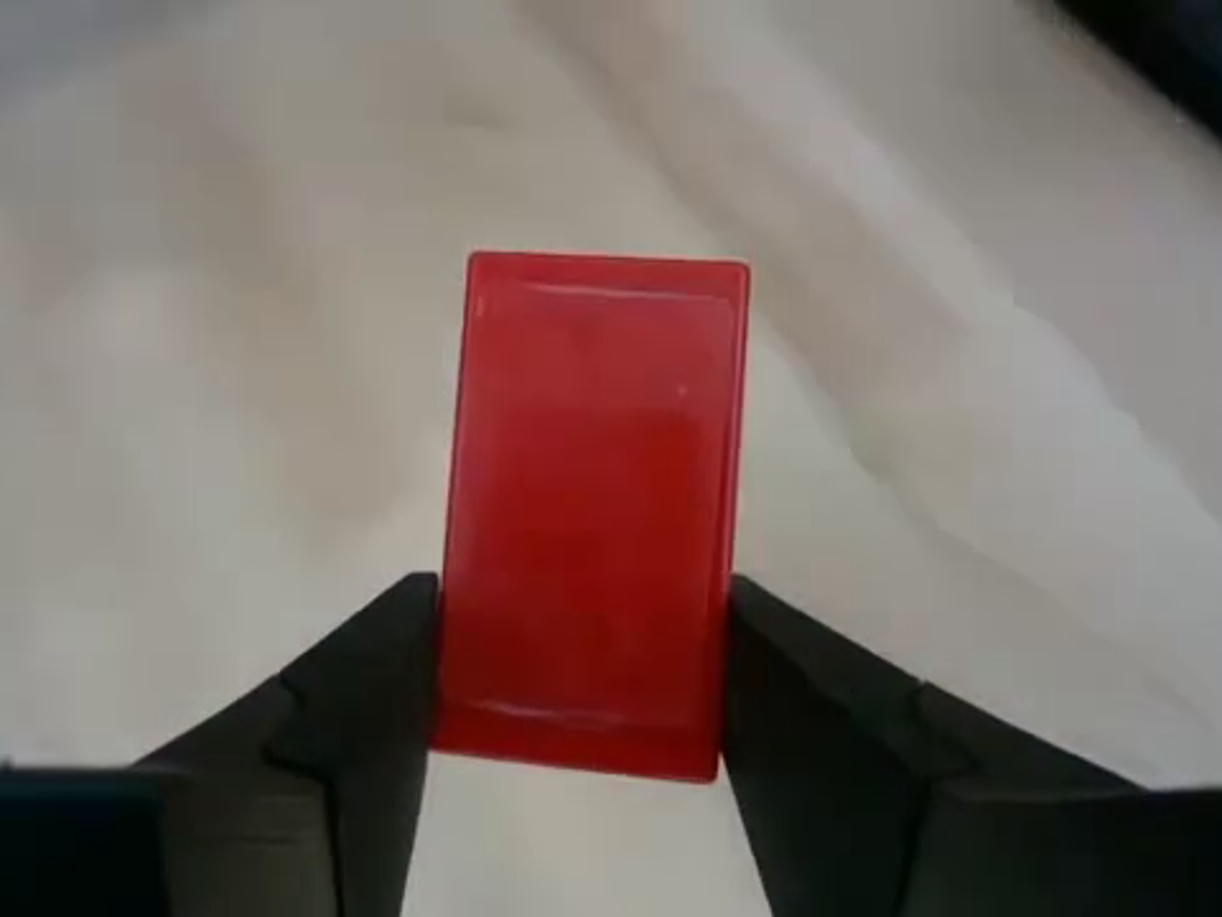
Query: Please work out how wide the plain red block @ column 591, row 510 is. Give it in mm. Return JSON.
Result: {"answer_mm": 34}
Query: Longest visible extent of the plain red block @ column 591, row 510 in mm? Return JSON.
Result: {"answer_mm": 62}
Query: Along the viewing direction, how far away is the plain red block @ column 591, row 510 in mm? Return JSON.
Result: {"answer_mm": 99}
